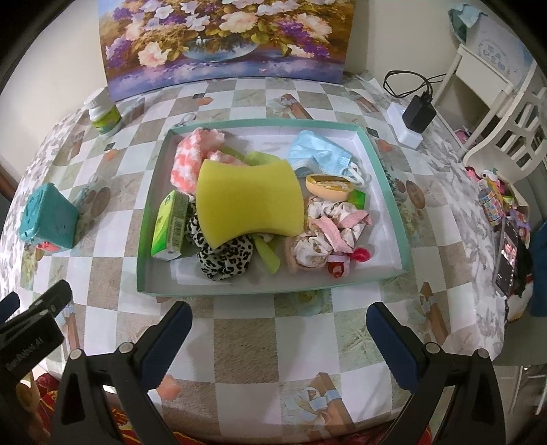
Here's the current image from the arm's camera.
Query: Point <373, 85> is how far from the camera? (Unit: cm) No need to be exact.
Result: 40 cm
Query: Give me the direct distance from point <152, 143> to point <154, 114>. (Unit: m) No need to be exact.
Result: 0.10 m
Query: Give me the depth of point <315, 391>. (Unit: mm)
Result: 169 mm
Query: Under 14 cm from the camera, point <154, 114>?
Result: No
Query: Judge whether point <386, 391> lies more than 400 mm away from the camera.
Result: No
